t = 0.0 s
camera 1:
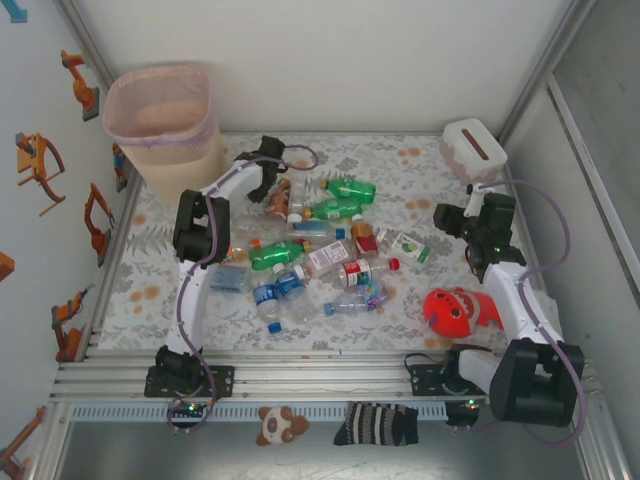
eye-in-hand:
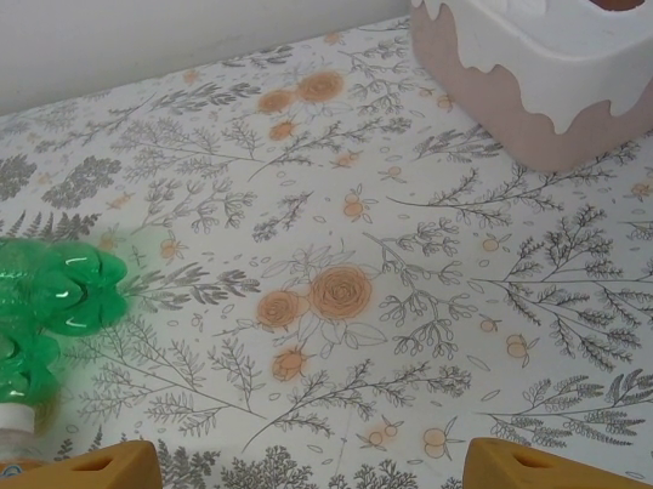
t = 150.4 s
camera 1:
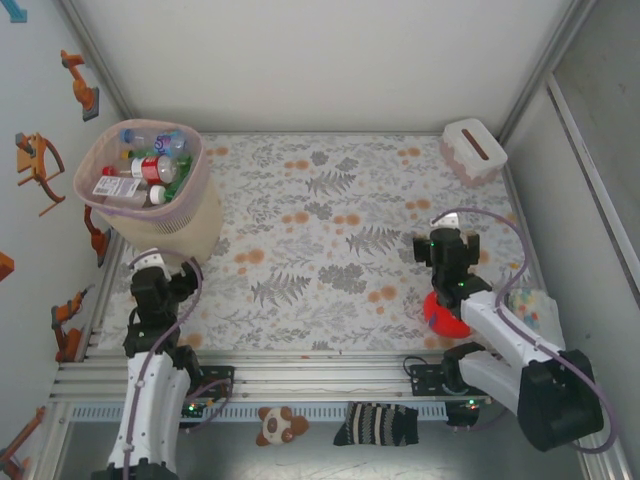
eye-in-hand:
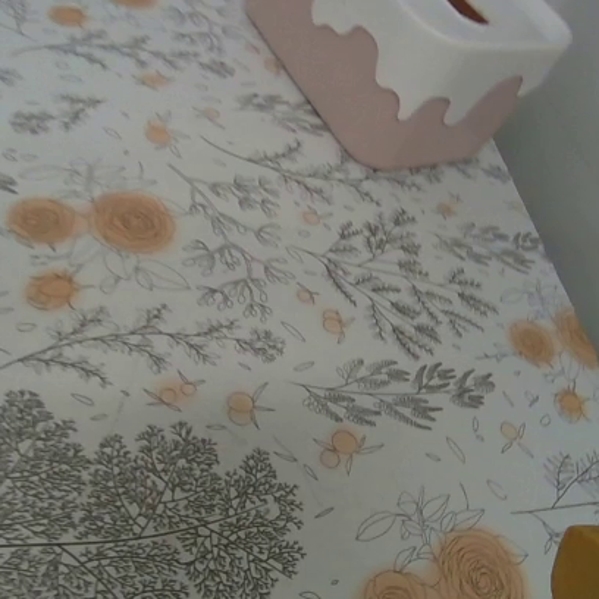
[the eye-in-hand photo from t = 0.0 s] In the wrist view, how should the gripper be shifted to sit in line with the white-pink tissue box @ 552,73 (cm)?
right by 12.4cm, up by 6.4cm
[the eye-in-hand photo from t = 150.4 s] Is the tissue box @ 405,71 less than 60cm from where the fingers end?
yes
